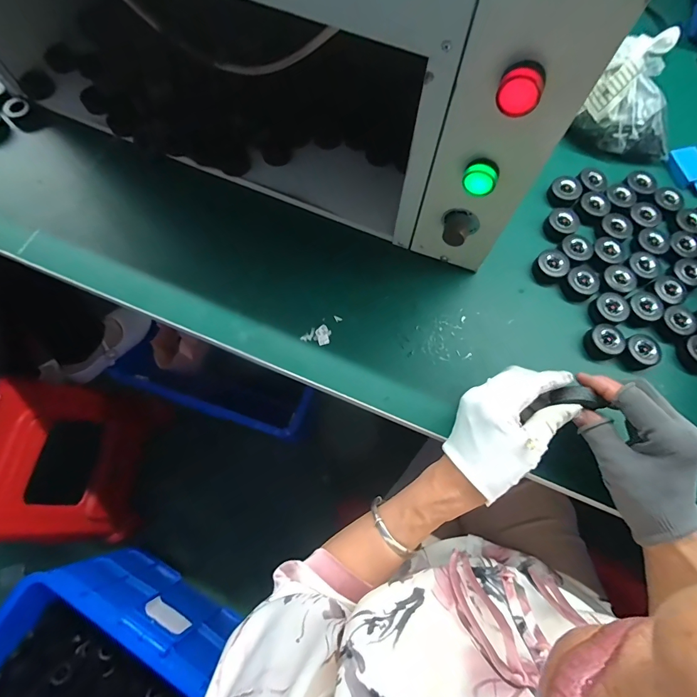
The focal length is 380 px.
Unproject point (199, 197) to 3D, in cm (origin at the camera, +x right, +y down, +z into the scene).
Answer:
(-19.0, -19.2, 48.9)

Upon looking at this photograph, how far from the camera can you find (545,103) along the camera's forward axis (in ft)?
0.832

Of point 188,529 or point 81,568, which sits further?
point 188,529

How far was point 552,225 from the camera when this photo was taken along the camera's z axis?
45.9cm

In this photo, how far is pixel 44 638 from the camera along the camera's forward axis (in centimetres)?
73.1

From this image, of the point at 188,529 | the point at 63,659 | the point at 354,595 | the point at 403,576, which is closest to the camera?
the point at 354,595

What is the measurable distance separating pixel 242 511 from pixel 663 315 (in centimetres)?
100.8

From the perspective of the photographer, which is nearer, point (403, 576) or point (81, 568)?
point (403, 576)

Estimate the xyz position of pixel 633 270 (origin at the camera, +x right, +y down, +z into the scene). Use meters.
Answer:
(0.335, -0.092, 0.438)

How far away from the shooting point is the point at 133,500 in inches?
36.83

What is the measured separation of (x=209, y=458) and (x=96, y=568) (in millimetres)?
316

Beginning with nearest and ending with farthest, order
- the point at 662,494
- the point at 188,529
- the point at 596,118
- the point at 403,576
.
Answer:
the point at 662,494, the point at 403,576, the point at 596,118, the point at 188,529

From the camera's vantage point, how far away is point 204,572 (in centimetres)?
98.5

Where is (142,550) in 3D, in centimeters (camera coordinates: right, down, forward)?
(-54.1, 53.0, 98.7)

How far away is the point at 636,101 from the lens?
1.531 ft

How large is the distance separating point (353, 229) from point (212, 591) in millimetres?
1002

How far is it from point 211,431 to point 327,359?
700mm

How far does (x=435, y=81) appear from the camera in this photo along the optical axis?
275mm

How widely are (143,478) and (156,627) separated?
0.335 m

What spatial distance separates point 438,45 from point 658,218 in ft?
1.265

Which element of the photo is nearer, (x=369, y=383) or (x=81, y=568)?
(x=369, y=383)

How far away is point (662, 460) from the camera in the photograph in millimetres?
295

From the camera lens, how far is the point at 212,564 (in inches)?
39.10
